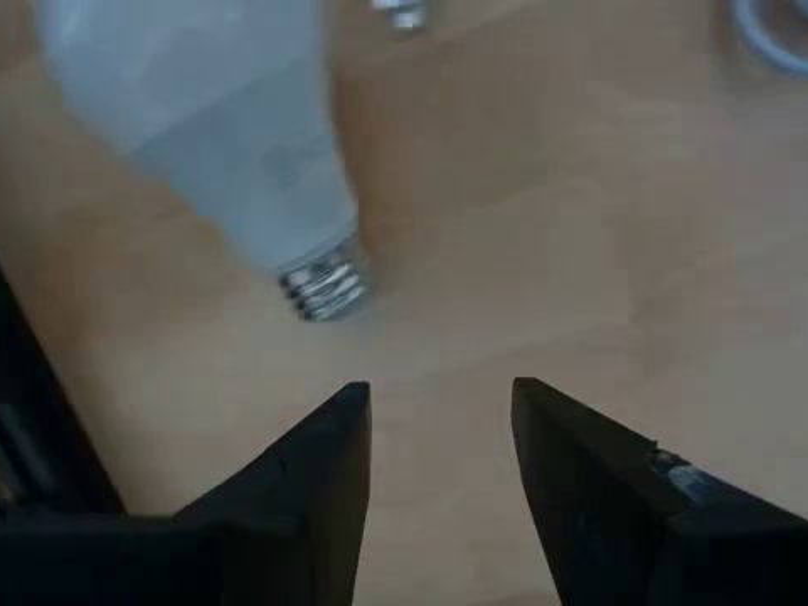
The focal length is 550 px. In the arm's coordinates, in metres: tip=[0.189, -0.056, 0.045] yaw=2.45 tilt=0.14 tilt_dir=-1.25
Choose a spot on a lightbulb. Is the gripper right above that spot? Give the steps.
Lightbulb: pixel (226, 127)
Where the gripper would land: (445, 321)
Gap right in the image ≈ -0.049 m
Gap up in the image ≈ 0.054 m
Image right, in the arm's axes = (cos(yaw), sin(yaw)) = (cos(2.45), sin(2.45)) = (-0.770, 0.638)
Image up, in the arm's axes = (-sin(yaw), cos(yaw)) = (-0.638, -0.770)
Move = gap right × image right + gap up × image up = -0.049 × (-0.770, 0.638) + 0.054 × (-0.638, -0.770) = (0.003, -0.073) m
New position = tip + move = (0.189, -0.056) + (0.003, -0.073) = (0.192, -0.129) m
Length of the move = √(0.003² + (-0.073)²) = 0.073 m
Lined up (within 0.02 m)? 0.073 ≥ 0.02, so no
